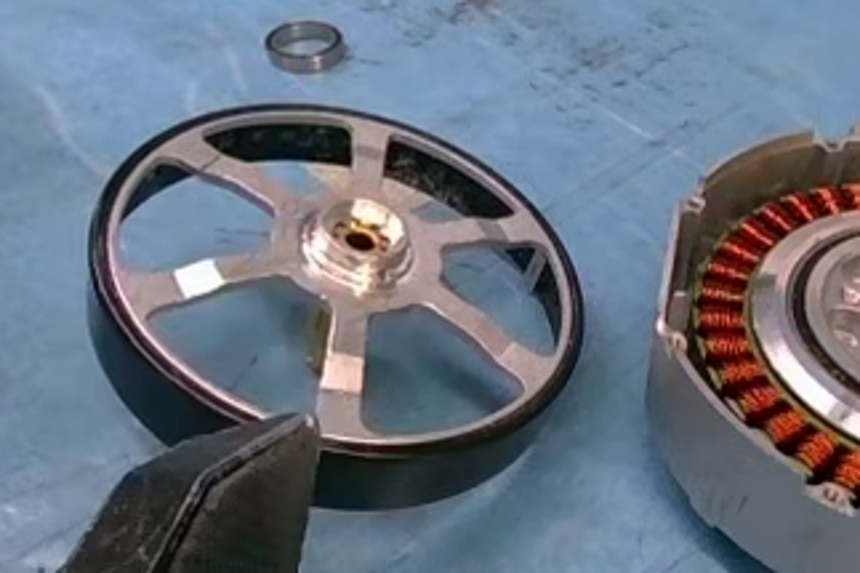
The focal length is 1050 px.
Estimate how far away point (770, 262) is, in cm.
17.8
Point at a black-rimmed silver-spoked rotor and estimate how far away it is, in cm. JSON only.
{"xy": [363, 241], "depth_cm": 18.0}
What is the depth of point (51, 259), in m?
0.22
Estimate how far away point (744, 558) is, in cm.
17.1
